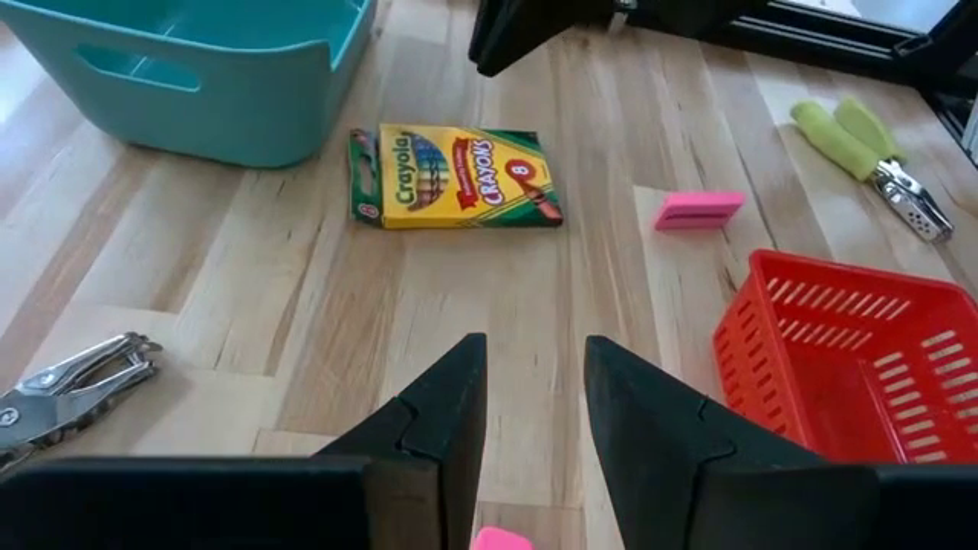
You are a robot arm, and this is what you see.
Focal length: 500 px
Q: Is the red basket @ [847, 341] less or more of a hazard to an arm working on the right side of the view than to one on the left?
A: more
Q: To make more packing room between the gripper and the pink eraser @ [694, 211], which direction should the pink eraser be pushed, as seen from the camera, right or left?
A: right
